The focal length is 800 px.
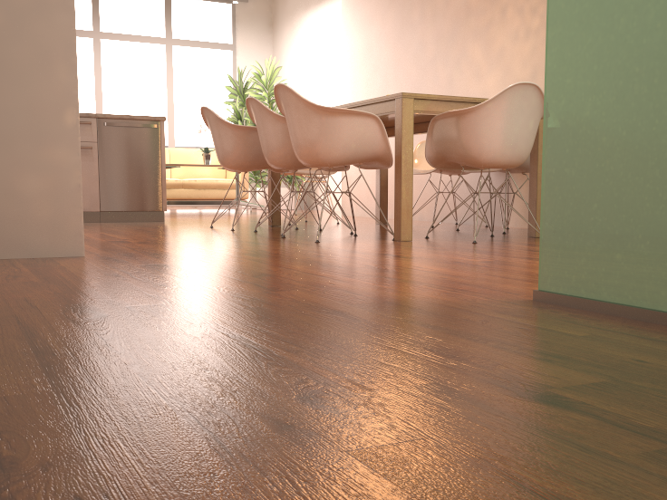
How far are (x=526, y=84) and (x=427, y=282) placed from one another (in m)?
2.18

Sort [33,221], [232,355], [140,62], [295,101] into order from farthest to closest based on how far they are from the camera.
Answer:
1. [140,62]
2. [295,101]
3. [33,221]
4. [232,355]

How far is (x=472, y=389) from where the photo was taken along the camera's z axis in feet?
3.68

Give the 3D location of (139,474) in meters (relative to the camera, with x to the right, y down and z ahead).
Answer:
(-0.19, 0.22, 0.80)

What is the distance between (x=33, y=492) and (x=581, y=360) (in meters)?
0.90

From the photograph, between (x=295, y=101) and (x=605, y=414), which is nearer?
(x=605, y=414)

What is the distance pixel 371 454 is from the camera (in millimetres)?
847

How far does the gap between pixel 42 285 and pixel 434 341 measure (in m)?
1.36

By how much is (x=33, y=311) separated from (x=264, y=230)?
3748 millimetres

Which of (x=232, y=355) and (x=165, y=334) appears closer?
(x=232, y=355)

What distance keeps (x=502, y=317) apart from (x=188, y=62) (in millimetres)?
11147

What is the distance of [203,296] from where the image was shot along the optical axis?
6.98 feet

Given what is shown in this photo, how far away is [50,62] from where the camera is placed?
3299mm

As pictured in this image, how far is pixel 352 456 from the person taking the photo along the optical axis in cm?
84

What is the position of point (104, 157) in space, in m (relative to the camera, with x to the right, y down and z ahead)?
(-1.90, -0.77, 6.81)

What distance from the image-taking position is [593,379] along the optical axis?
118cm

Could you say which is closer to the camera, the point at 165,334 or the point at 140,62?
the point at 165,334

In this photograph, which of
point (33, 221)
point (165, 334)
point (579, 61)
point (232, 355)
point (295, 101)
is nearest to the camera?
point (232, 355)

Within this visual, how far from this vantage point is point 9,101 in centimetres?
325

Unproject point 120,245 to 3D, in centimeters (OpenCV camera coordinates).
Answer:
(-108, -2, 411)

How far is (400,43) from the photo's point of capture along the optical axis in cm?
778

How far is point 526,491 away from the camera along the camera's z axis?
0.74 meters

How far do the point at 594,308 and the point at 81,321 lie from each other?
1.16 metres
